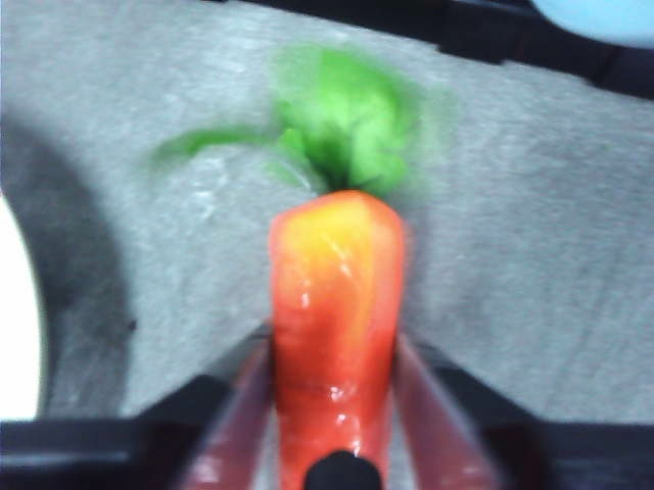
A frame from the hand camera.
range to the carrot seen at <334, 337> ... 4 in
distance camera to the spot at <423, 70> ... 7 in
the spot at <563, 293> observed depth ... 6 in
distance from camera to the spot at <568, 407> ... 6 in
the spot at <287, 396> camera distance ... 5 in
